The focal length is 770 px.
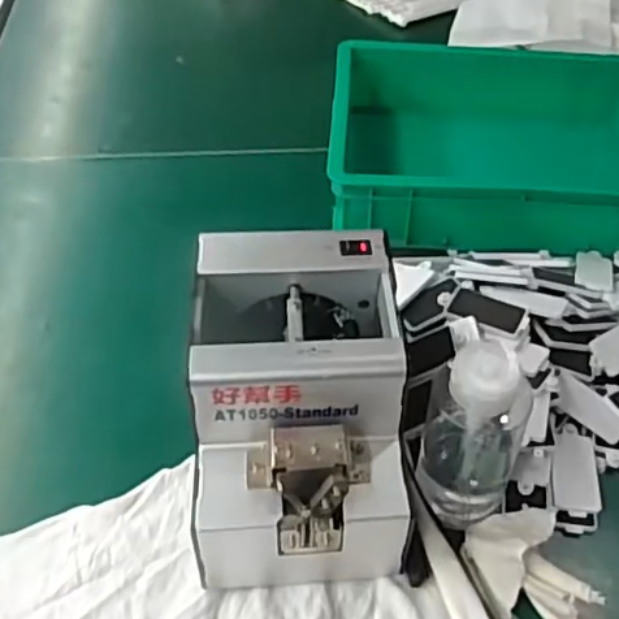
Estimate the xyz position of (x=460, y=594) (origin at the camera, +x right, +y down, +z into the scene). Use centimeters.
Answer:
(9.5, 17.7, 47.6)

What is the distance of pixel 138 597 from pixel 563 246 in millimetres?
452

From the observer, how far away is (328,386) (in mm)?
441

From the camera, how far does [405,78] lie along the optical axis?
825 mm

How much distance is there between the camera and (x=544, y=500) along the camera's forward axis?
1.727 feet

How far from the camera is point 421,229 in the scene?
68.2 cm

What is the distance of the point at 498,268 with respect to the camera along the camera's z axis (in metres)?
0.630

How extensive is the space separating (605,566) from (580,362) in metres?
0.156

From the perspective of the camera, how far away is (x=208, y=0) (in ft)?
3.459

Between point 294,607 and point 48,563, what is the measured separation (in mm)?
159

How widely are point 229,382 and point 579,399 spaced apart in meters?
0.280

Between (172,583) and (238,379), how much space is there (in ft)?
0.501

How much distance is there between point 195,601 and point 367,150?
492mm

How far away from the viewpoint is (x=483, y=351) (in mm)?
442

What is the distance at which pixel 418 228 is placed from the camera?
2.234 feet

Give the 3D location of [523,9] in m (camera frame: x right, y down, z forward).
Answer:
(0.272, -0.378, 0.942)

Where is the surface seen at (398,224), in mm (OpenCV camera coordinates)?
(81, -76, 679)

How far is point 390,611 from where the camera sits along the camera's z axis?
0.481m
